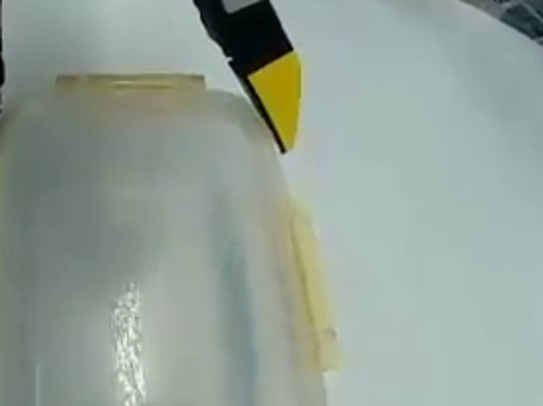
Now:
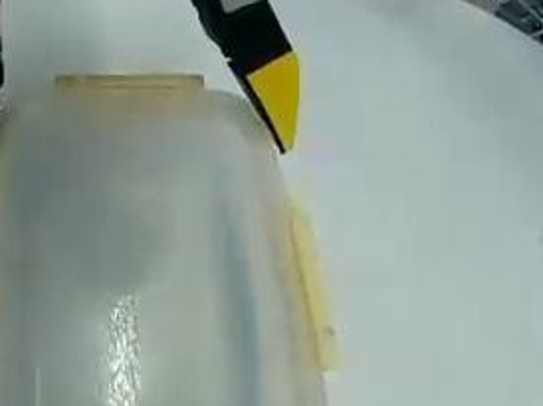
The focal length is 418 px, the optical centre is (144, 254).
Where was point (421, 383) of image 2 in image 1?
[468, 376]
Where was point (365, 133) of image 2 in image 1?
[411, 144]
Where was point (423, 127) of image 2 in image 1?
[458, 138]
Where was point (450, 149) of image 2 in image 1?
[482, 159]
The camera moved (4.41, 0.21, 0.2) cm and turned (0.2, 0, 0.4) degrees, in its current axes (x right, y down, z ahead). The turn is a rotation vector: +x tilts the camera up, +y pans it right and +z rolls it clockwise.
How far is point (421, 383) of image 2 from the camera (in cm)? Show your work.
Match in image 1: (468, 376)
Lens distortion: too large to triangulate
Estimated depth ≈ 19.0 cm
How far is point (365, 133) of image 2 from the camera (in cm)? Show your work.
Match in image 1: (411, 144)
Lens distortion: too large to triangulate
Estimated depth ≈ 26.3 cm
